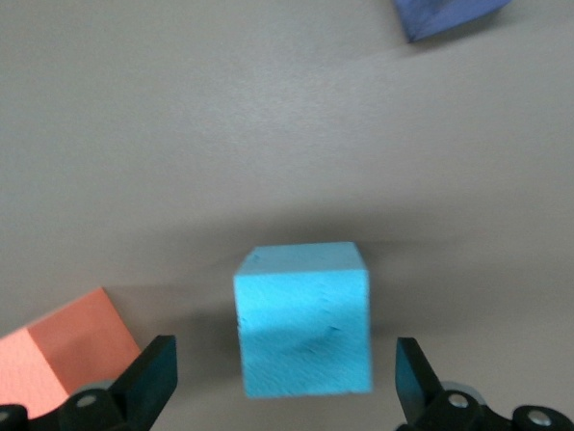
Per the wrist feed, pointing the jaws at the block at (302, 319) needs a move up.
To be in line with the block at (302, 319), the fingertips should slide 0.7 centimetres to the right.
